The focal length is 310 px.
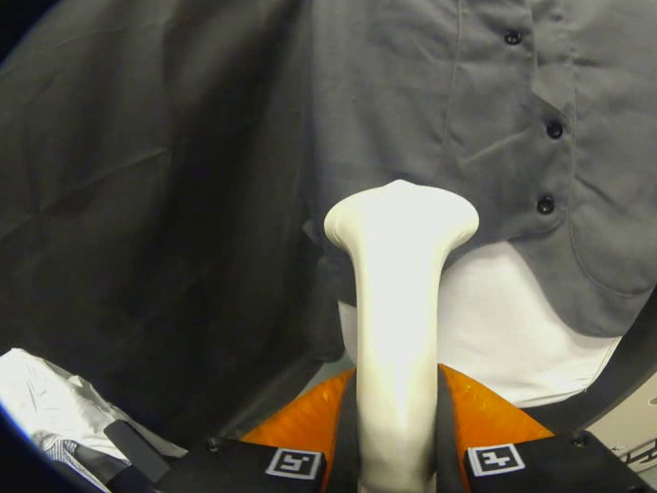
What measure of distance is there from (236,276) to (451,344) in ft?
2.475

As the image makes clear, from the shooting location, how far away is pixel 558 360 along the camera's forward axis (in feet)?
0.878

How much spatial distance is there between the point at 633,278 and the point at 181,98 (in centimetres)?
89.1

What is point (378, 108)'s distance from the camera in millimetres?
267

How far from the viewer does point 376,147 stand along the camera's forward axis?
0.280 metres

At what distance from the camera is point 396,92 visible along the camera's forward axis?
0.835ft

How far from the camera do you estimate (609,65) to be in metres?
0.137

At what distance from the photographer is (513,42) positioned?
181 millimetres

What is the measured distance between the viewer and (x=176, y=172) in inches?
26.22

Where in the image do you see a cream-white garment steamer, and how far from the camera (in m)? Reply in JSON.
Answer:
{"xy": [397, 310], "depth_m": 0.125}

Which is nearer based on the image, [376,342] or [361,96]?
[376,342]

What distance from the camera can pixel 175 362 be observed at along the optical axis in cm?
77.8

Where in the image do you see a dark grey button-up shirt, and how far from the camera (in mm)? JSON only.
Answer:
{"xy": [503, 100], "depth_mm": 208}

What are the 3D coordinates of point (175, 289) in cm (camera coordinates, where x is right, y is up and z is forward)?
(-41.2, -12.6, 74.9)

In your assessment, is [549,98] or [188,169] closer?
[549,98]

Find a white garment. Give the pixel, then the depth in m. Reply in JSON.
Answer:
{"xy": [493, 329], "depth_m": 0.289}

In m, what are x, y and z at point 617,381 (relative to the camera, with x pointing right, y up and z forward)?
(0.355, -0.208, 0.230)

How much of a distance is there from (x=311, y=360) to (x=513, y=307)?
1234mm

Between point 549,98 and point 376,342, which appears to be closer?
point 376,342

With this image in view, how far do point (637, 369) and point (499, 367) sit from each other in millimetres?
195
